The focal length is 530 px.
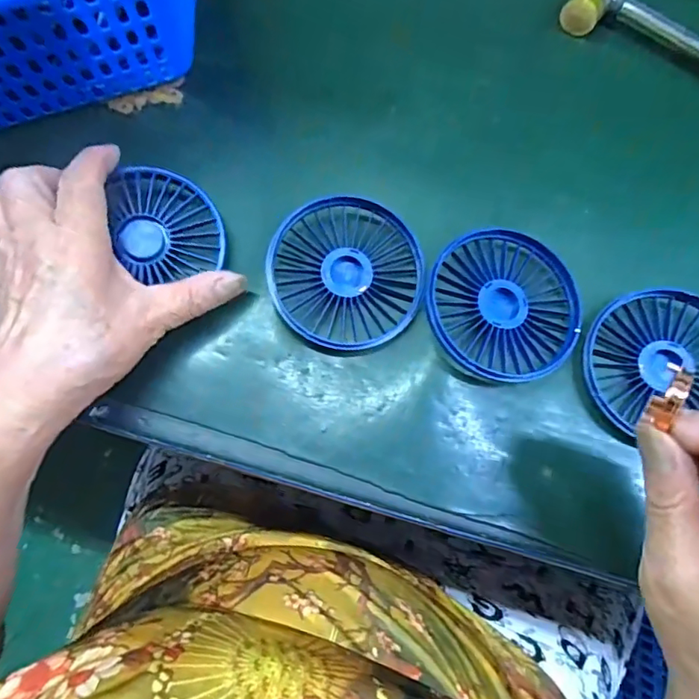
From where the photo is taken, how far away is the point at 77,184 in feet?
0.857

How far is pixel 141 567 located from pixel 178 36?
1.247ft

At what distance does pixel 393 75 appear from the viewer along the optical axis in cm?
35.1

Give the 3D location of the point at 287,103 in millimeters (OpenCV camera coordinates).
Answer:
(-40, -158, 341)

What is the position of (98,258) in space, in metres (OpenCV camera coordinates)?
(-0.121, -0.044, 0.254)

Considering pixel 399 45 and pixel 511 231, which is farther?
pixel 399 45

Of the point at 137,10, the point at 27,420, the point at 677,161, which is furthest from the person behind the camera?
the point at 677,161

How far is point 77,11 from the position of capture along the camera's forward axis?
25.9 centimetres

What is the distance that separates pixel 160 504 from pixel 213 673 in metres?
0.283

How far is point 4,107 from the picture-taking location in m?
0.306

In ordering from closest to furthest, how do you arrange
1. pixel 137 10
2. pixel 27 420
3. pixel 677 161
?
pixel 27 420, pixel 137 10, pixel 677 161

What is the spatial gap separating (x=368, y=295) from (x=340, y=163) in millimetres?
89

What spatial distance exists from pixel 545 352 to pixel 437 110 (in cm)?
17.3

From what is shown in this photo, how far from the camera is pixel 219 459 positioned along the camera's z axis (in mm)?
284

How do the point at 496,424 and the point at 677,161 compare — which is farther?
the point at 677,161

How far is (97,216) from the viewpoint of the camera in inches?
10.29

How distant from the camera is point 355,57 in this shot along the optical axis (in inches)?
13.96

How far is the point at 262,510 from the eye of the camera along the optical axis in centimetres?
47.2

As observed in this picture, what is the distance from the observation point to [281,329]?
30.3 centimetres

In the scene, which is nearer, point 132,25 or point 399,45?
point 132,25

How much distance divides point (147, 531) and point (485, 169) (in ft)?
1.271

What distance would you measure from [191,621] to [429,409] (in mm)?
154

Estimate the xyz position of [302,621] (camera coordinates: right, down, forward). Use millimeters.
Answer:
(-25, 146, 283)
